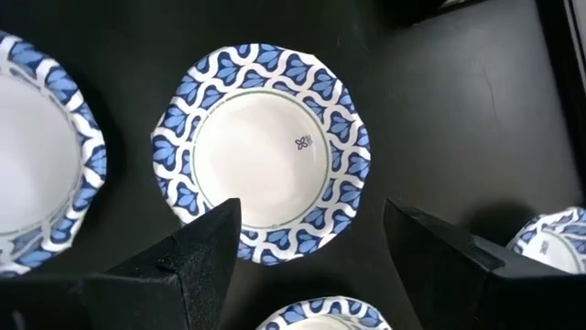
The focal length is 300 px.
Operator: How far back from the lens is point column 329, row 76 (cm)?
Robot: It's 26.1 centimeters away.
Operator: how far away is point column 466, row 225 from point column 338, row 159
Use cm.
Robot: My estimate is 19.4 centimeters.
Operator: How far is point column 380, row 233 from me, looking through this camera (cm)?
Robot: I'd estimate 32.8 centimeters.
